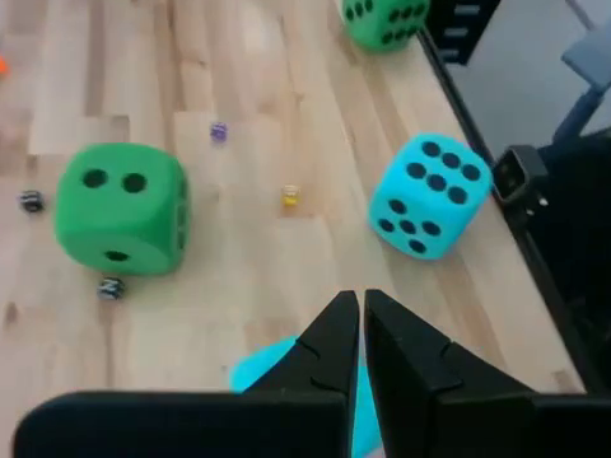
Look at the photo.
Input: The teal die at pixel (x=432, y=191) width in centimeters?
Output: 7.5 cm
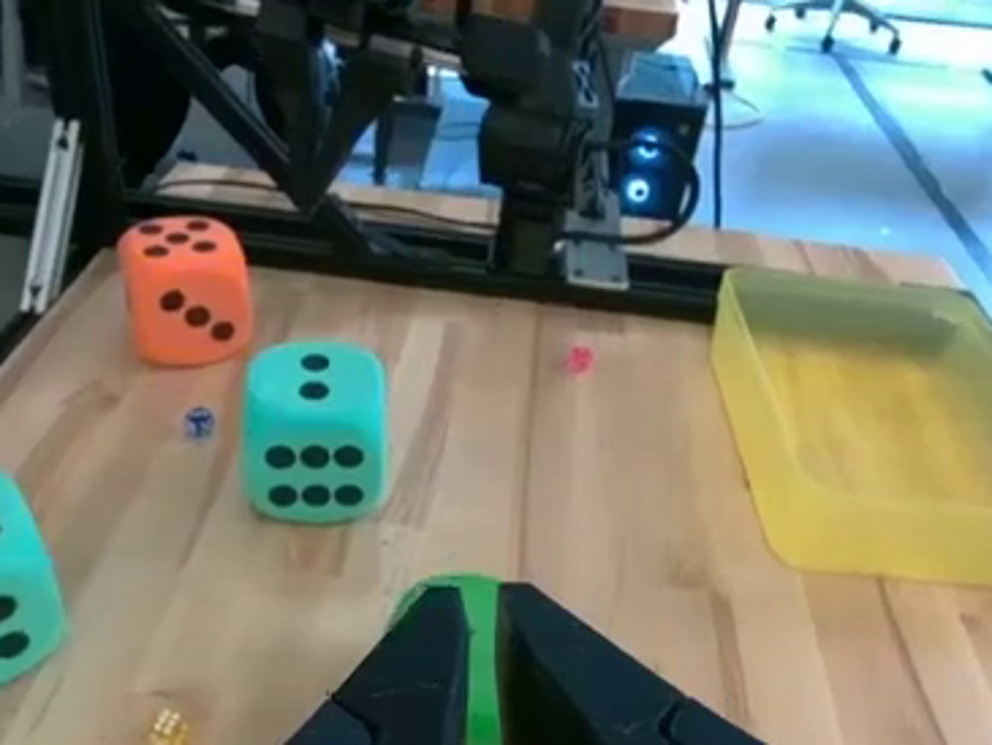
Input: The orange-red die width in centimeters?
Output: 8.1 cm
